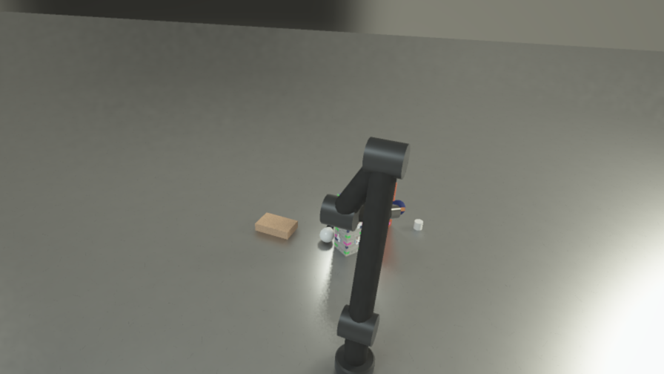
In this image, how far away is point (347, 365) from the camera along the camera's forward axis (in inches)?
40.17

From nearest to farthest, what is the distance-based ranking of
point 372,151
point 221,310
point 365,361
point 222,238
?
1. point 372,151
2. point 365,361
3. point 221,310
4. point 222,238

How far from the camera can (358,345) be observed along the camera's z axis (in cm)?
98.5

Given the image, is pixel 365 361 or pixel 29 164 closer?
pixel 365 361

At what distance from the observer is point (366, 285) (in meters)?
0.93

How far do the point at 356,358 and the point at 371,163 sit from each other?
468mm

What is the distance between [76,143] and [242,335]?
5.064 feet

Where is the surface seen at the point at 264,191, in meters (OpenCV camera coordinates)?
(-0.279, 0.017, 1.800)

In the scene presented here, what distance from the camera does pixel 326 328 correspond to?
45.78 inches

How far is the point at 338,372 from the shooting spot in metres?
1.03

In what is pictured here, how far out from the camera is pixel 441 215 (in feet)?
5.57

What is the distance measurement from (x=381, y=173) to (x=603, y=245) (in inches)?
45.72

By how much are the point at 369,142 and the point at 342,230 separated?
1.977 feet

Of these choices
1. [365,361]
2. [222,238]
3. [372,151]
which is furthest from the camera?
[222,238]

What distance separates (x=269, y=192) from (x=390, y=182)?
0.99 meters

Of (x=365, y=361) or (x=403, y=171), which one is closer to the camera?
(x=403, y=171)

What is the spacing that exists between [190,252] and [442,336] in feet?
2.70

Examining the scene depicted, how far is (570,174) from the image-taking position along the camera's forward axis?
6.859 ft

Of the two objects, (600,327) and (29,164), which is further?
(29,164)

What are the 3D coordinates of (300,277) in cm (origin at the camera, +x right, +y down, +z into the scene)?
(-9.7, 28.0, 133.6)

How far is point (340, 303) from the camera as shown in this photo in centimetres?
124.6

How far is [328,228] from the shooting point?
1494 millimetres

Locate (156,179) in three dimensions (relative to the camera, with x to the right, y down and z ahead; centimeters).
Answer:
(-74.8, -3.3, 184.4)
